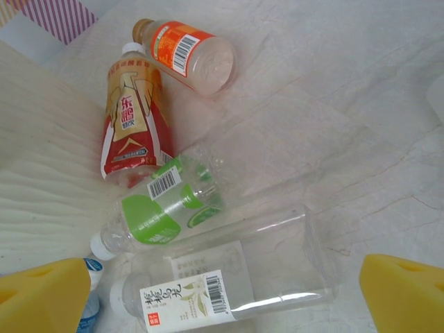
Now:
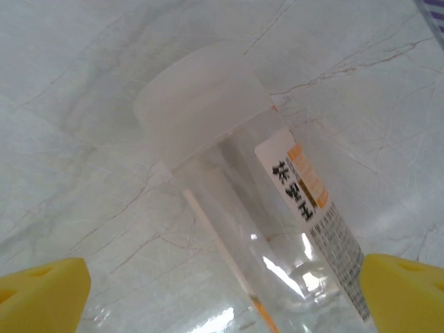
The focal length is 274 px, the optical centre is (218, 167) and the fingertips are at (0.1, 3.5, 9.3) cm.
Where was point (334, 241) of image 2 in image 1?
out of view
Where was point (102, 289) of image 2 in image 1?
[352, 229]
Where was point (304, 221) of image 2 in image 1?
out of view
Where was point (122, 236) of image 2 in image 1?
[378, 191]
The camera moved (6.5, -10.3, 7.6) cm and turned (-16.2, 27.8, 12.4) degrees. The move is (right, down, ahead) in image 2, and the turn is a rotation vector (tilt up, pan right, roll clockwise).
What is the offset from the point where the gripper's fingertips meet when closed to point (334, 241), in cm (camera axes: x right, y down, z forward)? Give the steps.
Same point in image 1: out of view, so can't triangulate
Estimated depth: about 10.8 cm
Right of the camera = (x - centre x) * depth / focal length = (334 - 218) * 10.8 / 274 = 4.6 cm
Down from the camera = (y - centre y) * depth / focal length = (241 - 167) * 10.8 / 274 = 2.9 cm
Offset = (right, down, depth) - fingertips = (4.6, 2.9, 10.8) - (0.1, 3.5, 9.3) = (4.5, -0.6, 1.5) cm
Between the fingers? no
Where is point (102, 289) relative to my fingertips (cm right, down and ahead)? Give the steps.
Same point in image 1: (352, 229)
Lens distortion: small
Corrected for the turn = (352, 229) rotated by (16.2, -27.8, -12.4) degrees = (210, 134)
Parallax in y = 134 - 289 = -155 px
Pixels from centre = 134 - 167 = -33 px
Depth = (focal length * move down - pixels from centre * move ahead) / parallax = (274 * (-10.3) - (-33) * 7.6) / (-155) = (-2822.2 - (-250.8)) / (-155) = -2571.4 / (-155) = 16.6 cm
Right of the camera = (x - centre x) * depth / focal length = (102 - 218) * 16.6 / 274 = -7.0 cm
Down from the camera = (y - centre y) * depth / focal length = (289 - 167) * 16.6 / 274 = 7.4 cm
Offset = (right, down, depth) - fingertips = (-7.0, 7.4, 16.6) - (0.1, 3.5, 9.3) = (-7.1, 3.9, 7.3) cm
Between the fingers? no
